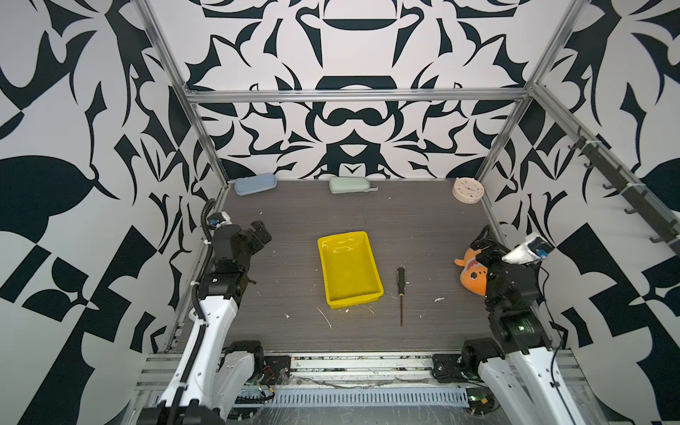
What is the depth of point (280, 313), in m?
0.860
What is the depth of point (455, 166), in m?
1.229
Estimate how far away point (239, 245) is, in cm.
59.8
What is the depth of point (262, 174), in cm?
124.0
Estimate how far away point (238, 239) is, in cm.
59.3
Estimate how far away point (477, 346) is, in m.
0.672
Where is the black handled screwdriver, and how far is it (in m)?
(400, 274), 0.923 m
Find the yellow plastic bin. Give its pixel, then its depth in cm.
(350, 276), 93.0 cm
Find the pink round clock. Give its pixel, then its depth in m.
(467, 190), 1.165 m
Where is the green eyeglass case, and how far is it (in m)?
(337, 185), 1.171 m
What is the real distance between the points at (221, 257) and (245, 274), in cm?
6.2
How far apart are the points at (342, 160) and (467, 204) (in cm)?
57.4
